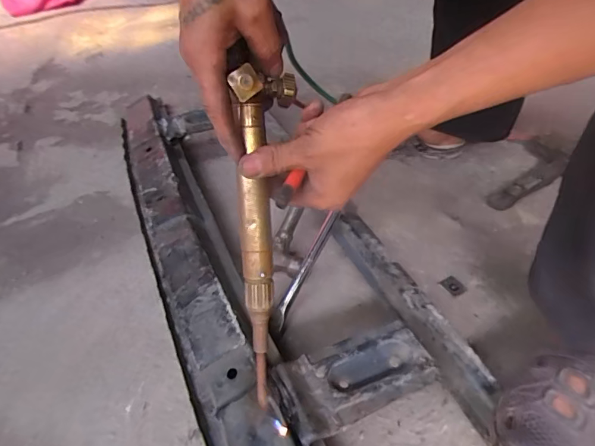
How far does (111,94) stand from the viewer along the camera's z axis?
52.87 inches

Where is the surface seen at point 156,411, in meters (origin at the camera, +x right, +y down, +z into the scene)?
(-0.194, 0.260, 0.600)

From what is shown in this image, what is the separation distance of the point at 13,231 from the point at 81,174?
0.210m

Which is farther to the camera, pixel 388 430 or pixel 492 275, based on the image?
pixel 492 275

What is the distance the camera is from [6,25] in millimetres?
1975

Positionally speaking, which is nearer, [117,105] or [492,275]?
[492,275]

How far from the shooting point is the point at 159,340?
0.685 m

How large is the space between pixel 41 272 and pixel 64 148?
1.567ft

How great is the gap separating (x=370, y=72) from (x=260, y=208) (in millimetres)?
1255

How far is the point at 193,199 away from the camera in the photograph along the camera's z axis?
2.577 feet

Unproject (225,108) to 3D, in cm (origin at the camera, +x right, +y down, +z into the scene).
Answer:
(-5.4, -8.6, 32.7)

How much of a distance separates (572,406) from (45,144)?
1.288 meters

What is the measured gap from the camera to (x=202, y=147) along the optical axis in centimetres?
107.4

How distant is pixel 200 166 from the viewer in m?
1.036

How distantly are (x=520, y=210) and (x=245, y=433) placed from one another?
2.129 feet

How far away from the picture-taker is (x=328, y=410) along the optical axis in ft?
1.579

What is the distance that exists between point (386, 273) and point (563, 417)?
0.914 feet

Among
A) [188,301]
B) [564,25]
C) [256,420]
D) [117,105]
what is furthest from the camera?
[117,105]

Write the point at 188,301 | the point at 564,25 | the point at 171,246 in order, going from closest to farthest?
1. the point at 564,25
2. the point at 188,301
3. the point at 171,246

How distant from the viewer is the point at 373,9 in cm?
161.5

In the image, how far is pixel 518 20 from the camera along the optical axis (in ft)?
0.870

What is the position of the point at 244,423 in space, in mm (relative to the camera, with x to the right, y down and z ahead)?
(-58, 219, 477)
